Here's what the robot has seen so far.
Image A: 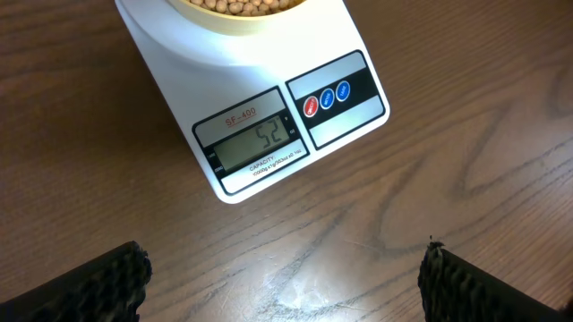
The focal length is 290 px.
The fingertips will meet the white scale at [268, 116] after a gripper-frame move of 1.4 centimeters left, 1.0 centimeters up and 12.9 centimeters forward.
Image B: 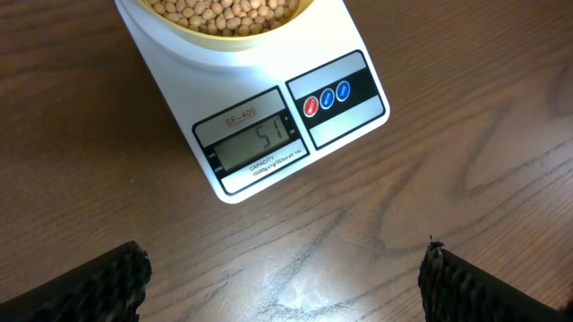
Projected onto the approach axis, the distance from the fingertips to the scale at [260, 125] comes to 12.5 centimeters.
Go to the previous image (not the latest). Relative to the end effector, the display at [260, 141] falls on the left.
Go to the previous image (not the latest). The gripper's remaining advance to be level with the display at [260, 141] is 12.1 centimeters.
